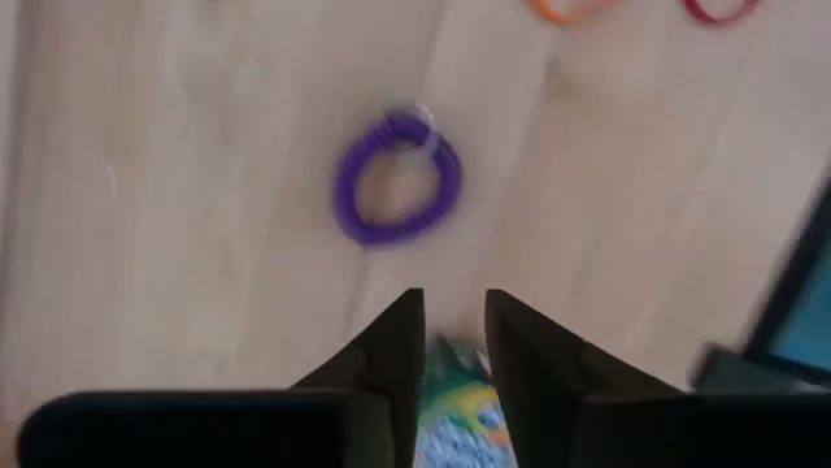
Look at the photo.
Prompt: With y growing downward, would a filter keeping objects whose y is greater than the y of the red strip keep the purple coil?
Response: yes

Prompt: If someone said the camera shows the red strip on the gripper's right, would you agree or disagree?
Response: agree

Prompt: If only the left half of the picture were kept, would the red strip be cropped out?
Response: yes

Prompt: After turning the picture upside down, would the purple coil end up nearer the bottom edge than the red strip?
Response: no

